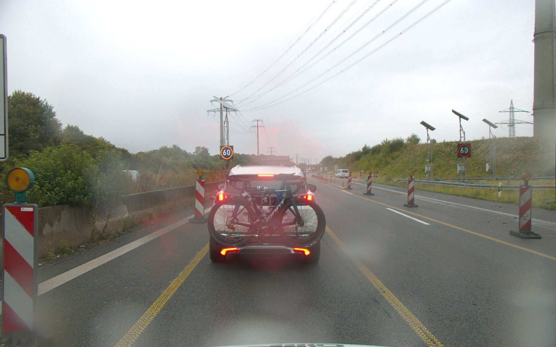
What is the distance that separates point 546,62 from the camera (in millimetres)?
77289

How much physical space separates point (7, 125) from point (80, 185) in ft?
5.66

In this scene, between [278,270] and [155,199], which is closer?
[278,270]

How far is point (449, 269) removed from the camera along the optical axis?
731cm

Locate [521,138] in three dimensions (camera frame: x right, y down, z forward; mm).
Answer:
(34602, -4441, 67834)

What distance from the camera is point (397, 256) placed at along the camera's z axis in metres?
8.51

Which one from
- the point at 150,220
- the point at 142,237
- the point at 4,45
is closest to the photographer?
the point at 4,45

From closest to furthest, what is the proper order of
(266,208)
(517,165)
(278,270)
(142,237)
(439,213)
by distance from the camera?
1. (278,270)
2. (266,208)
3. (142,237)
4. (439,213)
5. (517,165)

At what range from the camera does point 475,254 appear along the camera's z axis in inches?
339

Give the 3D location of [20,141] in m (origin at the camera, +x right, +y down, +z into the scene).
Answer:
(-4.49, -0.48, 8.01)

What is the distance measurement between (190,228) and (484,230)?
25.9ft

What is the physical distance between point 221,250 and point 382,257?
316 cm

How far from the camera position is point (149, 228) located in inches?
469

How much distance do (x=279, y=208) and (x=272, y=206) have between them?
2.10 ft

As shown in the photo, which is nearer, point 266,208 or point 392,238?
point 266,208

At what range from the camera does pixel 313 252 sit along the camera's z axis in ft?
21.1

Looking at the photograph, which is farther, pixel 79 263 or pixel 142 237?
pixel 142 237

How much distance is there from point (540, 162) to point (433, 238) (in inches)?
2283

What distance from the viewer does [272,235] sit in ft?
22.0

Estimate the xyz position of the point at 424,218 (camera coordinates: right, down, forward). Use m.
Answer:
(4.67, 1.48, 15.34)

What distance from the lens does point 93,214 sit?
9537 millimetres

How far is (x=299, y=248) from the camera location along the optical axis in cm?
643

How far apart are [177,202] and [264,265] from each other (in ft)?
35.3
